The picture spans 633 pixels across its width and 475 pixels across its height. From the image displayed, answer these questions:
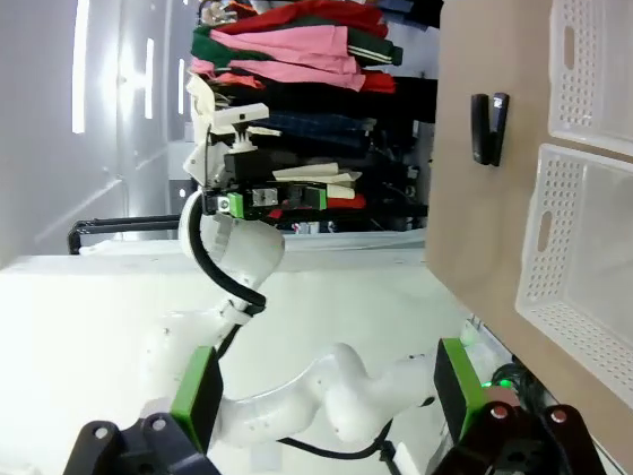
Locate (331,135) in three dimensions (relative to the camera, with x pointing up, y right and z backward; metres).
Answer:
(0.455, 0.067, -1.795)

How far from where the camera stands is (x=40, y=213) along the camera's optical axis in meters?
2.198

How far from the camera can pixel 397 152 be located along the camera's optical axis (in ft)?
10.756

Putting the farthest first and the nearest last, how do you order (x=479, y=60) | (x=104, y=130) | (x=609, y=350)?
(x=104, y=130), (x=479, y=60), (x=609, y=350)

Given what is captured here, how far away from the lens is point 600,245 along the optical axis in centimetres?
40.7

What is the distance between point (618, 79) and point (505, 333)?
0.428 meters

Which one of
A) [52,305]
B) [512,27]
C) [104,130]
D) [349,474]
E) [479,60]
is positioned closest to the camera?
[512,27]

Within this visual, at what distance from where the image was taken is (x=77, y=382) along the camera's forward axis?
1845 mm

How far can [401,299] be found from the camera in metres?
2.082

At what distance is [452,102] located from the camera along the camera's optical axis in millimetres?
750

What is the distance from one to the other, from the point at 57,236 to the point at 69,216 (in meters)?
0.258

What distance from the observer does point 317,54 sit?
1.567 m

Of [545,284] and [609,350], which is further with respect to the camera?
[545,284]

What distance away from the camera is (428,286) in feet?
6.824

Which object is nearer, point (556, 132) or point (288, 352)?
point (556, 132)

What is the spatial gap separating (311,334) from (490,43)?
1.705 meters

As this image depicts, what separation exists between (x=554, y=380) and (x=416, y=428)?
886mm

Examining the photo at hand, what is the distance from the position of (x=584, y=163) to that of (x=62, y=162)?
3046 mm

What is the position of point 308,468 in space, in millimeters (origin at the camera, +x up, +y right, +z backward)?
(-1359, -54, -2160)

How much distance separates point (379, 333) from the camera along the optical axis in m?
2.121

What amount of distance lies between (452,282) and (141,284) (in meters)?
1.419

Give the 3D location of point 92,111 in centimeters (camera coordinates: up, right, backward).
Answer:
(107.8, -193.5, -306.4)

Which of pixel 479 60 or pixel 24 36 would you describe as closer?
pixel 479 60
